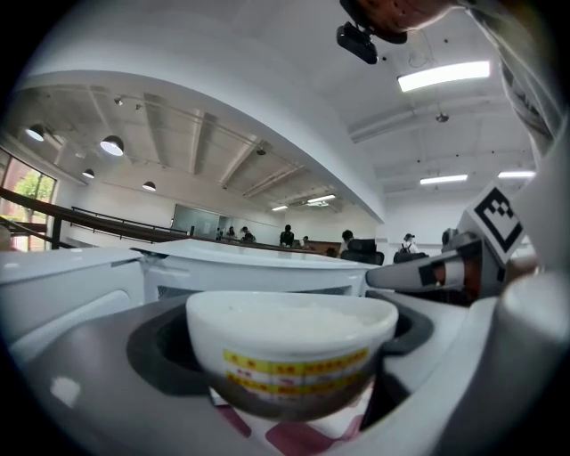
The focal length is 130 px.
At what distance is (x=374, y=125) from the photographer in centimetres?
193.8

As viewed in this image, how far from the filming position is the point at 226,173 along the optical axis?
465.5cm

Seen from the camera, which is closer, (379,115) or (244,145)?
(379,115)

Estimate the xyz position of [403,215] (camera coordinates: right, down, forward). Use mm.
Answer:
(3836, -405, 3628)

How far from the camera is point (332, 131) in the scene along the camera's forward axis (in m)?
1.912

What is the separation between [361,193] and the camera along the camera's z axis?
2.506 metres

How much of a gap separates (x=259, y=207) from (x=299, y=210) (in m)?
1.732

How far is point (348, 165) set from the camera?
7.203 ft

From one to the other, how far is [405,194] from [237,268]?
215.91 inches

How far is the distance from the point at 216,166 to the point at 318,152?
4.139 m

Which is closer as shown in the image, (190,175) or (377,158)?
(377,158)

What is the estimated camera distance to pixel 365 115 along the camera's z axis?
1913mm

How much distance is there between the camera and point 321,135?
170.7 centimetres

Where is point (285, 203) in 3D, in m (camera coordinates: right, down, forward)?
(-0.064, -0.991, 5.518)

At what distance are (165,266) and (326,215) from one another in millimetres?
5383

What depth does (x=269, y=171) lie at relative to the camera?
4336mm

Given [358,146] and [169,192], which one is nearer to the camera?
[358,146]
